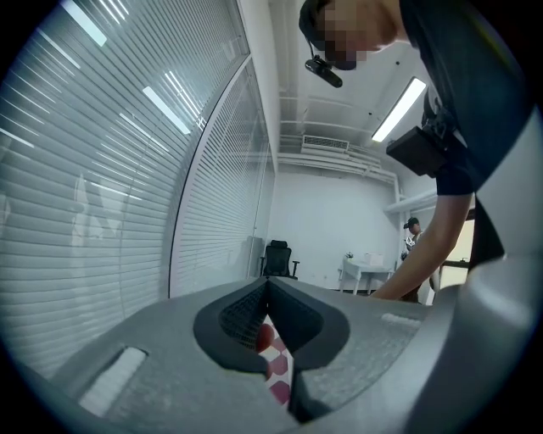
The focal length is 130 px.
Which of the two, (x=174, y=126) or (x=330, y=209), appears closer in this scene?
(x=174, y=126)

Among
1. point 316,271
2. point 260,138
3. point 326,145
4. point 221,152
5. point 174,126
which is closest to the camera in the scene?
point 174,126

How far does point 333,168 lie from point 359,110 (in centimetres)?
126.3

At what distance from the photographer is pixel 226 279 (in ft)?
2.83

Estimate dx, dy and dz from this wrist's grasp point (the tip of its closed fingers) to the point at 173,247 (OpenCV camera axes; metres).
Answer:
(-0.342, 0.060, 0.270)

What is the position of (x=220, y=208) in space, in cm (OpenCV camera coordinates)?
(-28.0, -3.9, 70.8)

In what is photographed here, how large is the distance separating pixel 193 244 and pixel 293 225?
2.42 m

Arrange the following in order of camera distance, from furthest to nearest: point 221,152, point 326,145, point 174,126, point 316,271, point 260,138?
point 316,271 → point 326,145 → point 260,138 → point 221,152 → point 174,126

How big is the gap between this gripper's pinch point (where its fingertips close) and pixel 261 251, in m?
2.23

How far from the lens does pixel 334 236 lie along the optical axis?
8.563 ft

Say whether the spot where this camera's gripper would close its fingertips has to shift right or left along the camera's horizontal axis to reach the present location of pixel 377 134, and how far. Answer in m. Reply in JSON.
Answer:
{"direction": "right", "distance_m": 1.711}

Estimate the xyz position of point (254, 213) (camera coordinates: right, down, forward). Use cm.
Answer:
(-16.0, -2.0, 145.2)

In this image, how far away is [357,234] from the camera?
8.379 feet

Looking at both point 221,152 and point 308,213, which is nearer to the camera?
point 221,152

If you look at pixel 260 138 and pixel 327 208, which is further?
pixel 327 208

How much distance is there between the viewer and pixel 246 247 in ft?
4.23

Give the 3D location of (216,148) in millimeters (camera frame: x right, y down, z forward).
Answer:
(-262, -334, 576)

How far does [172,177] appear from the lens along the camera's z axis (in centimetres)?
36.0

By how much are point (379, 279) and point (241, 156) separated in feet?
12.26

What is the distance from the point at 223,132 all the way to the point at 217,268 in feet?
2.61

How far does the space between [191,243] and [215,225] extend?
20.6 cm

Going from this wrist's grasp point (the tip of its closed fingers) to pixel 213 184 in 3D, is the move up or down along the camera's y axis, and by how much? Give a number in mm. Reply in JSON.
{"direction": "up", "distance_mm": 208}

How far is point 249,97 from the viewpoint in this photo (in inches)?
31.94

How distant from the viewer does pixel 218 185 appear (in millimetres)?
654

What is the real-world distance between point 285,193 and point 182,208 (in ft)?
8.54

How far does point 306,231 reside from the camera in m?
2.70

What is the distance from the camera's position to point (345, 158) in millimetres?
2287
